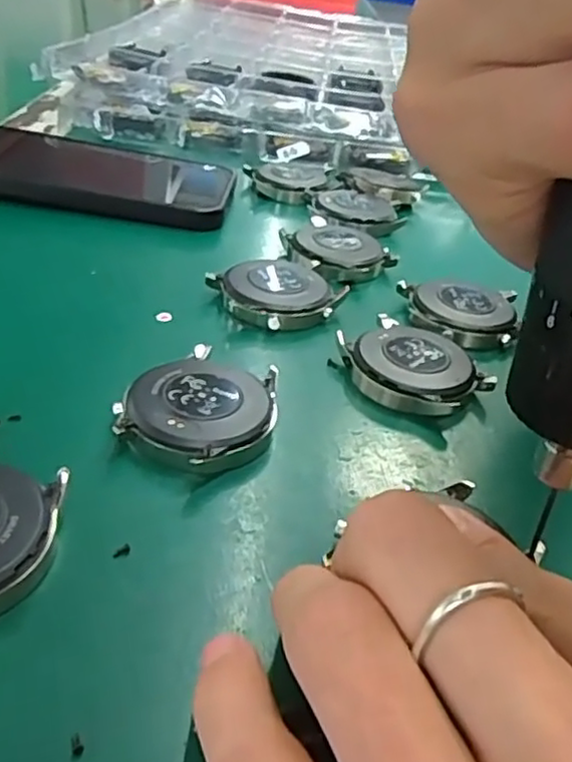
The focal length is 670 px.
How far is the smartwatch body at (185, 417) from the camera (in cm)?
20.5
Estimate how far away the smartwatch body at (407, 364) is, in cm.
24.1
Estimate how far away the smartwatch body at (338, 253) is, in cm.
31.4
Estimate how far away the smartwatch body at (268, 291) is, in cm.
27.4
